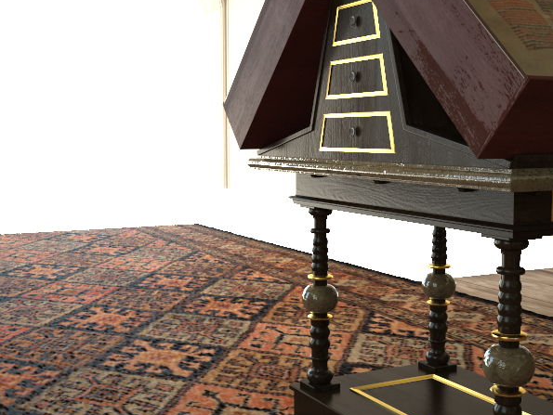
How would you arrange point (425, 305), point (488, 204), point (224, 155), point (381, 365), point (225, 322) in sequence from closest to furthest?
1. point (488, 204)
2. point (381, 365)
3. point (225, 322)
4. point (425, 305)
5. point (224, 155)

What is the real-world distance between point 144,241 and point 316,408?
656 cm

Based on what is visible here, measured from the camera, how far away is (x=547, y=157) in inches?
87.5

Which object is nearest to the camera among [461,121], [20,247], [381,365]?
[461,121]

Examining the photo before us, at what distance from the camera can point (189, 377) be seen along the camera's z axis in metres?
4.31

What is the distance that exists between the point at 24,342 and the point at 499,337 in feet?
11.3

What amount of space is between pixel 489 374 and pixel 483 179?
63 centimetres

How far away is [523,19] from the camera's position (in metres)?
2.20

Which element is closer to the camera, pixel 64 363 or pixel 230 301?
pixel 64 363

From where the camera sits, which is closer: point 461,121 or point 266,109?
point 461,121

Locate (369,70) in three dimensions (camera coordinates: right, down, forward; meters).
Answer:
(0.31, -0.46, 2.76)

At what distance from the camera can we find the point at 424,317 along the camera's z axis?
18.5 ft

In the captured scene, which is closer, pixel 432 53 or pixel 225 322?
pixel 432 53

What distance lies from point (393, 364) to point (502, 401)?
81.8 inches

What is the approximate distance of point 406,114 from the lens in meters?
2.58

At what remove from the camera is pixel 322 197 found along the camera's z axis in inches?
131

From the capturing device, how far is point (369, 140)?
2776 millimetres

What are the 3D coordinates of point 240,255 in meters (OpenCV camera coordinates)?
(-0.38, 0.50, 8.59)

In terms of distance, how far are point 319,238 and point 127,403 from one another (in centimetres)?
127

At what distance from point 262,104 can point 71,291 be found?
391 centimetres

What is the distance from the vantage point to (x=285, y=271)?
7.61 m

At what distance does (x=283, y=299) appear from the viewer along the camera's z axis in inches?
249

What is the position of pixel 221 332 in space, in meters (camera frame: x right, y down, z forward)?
(-0.35, 0.80, 5.27)
